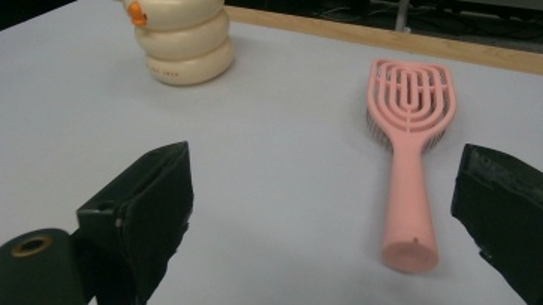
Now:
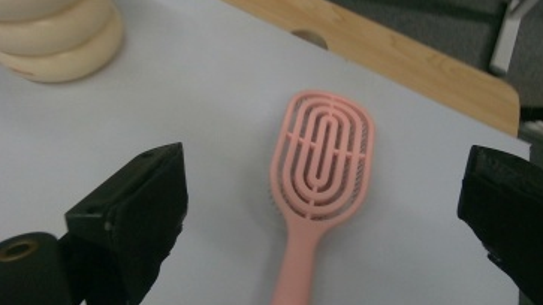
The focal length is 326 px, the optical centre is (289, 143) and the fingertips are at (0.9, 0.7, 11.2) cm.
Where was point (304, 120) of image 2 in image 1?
[387, 72]
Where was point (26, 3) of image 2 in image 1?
[178, 16]
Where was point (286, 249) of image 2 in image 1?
[393, 157]
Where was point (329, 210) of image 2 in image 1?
[425, 123]
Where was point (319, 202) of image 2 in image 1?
[415, 119]
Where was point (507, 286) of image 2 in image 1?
out of view
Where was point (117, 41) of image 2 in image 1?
[230, 58]
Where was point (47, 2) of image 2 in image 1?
[191, 16]
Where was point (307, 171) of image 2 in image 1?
[399, 100]
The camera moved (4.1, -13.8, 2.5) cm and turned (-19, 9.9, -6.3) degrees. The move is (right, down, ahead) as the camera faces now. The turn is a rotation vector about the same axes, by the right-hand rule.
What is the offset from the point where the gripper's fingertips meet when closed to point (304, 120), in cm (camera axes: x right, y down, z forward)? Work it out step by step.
Same point in image 1: (387, 72)
Lens distortion: small
Corrected for the turn = (387, 72) rotated by (19, -9.9, 6.3) degrees = (351, -39)
Shift in y = -39 - 120 = -159 px
Pixels from centre = -39 - 143 = -182 px
Depth = (focal length · move down - pixels from centre · move ahead) / shift = (326 · (-13.8) - (-182) · 2.5) / (-159) = (-4498.8 - (-455)) / (-159) = -4043.8 / (-159) = 25.4 cm
Right of the camera = (x - centre x) · depth / focal length = (304 - 289) · 25.4 / 326 = 1.2 cm
Down from the camera = (y - centre y) · depth / focal length = (120 - 143) · 25.4 / 326 = -1.8 cm
Offset = (right, down, depth) - fingertips = (1.2, -1.8, 25.4) - (0.9, 0.7, 11.2) = (0.3, -2.5, 14.2) cm
Between the fingers? no
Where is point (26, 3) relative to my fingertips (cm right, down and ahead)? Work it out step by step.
Same point in image 1: (178, 16)
Lens distortion: small
Corrected for the turn = (178, 16) rotated by (19, -9.9, 6.3) degrees = (100, -174)
Shift in y = -174 - 3 = -177 px
Pixels from centre = -174 - 143 = -317 px
Depth = (focal length · move down - pixels from centre · move ahead) / shift = (326 · (-13.8) - (-317) · 2.5) / (-177) = (-4498.8 - (-792.5)) / (-177) = -3706.3 / (-177) = 20.9 cm
Right of the camera ≈ -17.0 cm
Down from the camera ≈ -9.1 cm
Offset = (right, down, depth) - fingertips = (-17.0, -9.1, 20.9) - (0.9, 0.7, 11.2) = (-17.9, -9.8, 9.7) cm
Between the fingers? no
